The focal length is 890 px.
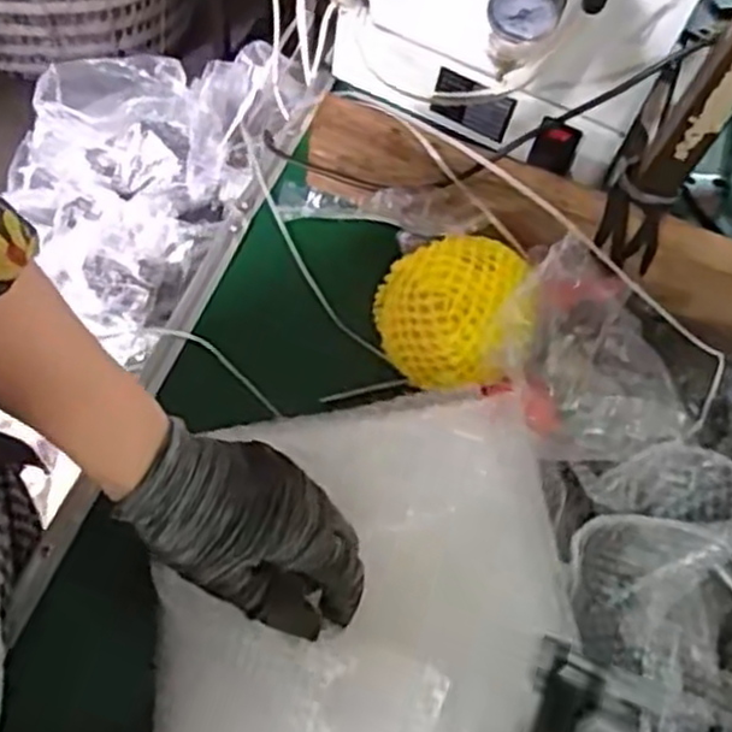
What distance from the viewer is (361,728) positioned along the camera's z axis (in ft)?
1.475

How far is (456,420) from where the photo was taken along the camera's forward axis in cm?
53.2

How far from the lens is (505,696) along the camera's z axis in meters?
0.470

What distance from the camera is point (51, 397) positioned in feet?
1.329

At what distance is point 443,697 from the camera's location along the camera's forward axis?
46.5 cm

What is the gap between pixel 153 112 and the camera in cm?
87.3

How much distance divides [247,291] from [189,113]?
35.2 centimetres

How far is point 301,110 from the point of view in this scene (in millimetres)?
702

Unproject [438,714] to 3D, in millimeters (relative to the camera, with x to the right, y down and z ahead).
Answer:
(34, 165, 462)

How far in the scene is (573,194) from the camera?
0.600 meters

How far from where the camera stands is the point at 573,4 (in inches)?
20.43

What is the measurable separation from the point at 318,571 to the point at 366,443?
9.7 cm

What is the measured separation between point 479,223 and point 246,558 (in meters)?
0.278

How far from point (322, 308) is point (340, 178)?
96mm

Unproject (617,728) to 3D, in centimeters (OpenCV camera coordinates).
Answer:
(11.5, 16.5, 44.8)

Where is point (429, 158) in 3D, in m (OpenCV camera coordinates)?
(0.043, -0.146, 0.607)

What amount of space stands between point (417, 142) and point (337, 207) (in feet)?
0.252

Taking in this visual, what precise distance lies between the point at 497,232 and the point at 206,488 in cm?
27.2
